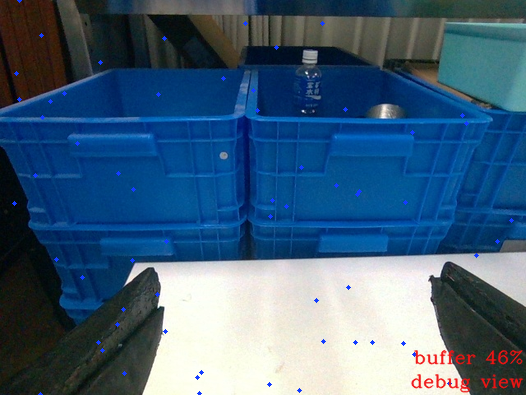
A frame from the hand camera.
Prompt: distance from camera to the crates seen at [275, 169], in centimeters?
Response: About 43.8 centimeters.

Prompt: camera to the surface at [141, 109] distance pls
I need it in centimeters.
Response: Estimated at 76.2 centimeters.

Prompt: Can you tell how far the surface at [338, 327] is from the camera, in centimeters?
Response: About 39.2 centimeters from the camera.

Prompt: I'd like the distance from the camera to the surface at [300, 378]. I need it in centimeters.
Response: Around 33.6 centimeters.

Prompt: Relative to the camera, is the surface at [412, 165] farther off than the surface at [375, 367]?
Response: Yes

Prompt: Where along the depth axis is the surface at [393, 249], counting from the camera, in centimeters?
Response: It's 52.0 centimeters away.

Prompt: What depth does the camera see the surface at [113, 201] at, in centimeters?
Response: Roughly 45.0 centimeters from the viewpoint.

